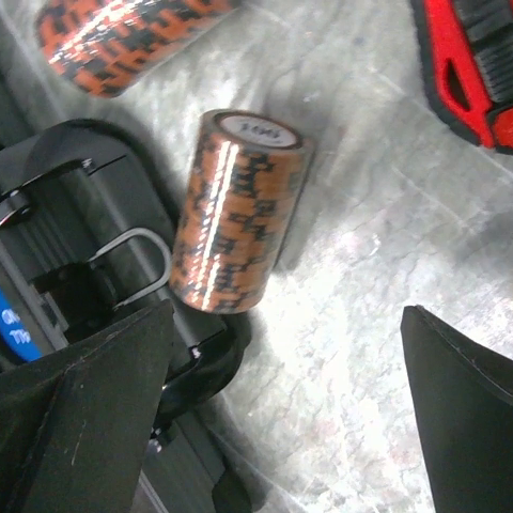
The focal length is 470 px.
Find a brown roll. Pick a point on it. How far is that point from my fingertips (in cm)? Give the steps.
Where the fingertips would meet: pixel (286, 312), depth ≈ 14.9 cm
Brown roll: pixel (250, 162), depth ≈ 14.7 cm
Ahead = object depth - fingertip depth = 14.7 - 14.9 = -0.2 cm
Right of the fingertips ≈ -1.1 cm
Down from the fingertips ≈ -4.8 cm
Straight-line distance = √(ahead² + right² + down²) = √((-0.2)² + (-1.1)² + (-4.8)²) = 4.9 cm
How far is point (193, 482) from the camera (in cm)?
23.3
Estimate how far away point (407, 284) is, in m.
0.18
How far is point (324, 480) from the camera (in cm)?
24.0
